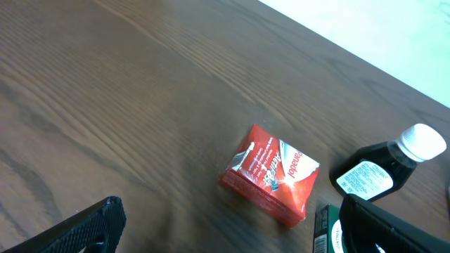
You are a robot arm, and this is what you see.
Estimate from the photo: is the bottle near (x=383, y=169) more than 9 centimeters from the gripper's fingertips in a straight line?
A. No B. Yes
B.

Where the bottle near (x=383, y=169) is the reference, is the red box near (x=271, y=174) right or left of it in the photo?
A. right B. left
B.

